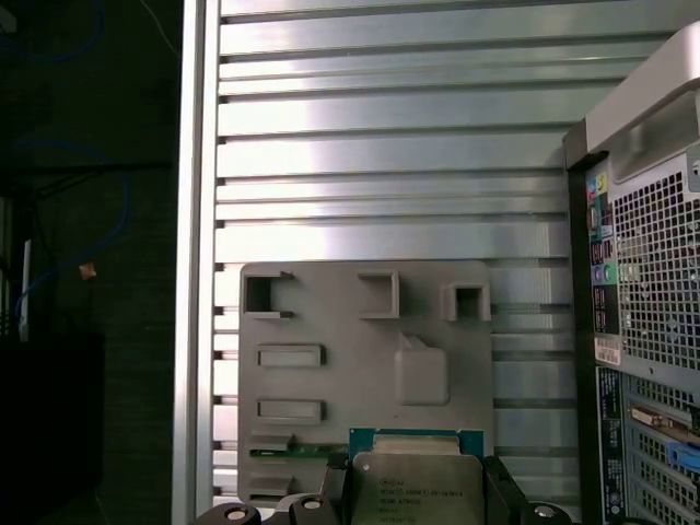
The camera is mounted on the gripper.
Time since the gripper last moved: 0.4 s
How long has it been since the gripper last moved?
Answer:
It has been 0.4 s since the gripper last moved.
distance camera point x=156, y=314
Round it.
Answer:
about 126 cm
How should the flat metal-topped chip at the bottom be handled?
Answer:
Hold it gently by its edges and avoid touching any contacts.
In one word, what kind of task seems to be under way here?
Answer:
Assembly
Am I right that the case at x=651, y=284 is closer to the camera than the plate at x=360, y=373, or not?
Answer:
yep
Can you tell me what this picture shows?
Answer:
A robot's gripper holds a metal-topped computer chip over a grey plastic tray on a ridged metal surface, with an open-vented computer case on the right.
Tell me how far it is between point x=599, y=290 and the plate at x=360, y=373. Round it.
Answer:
about 20 cm
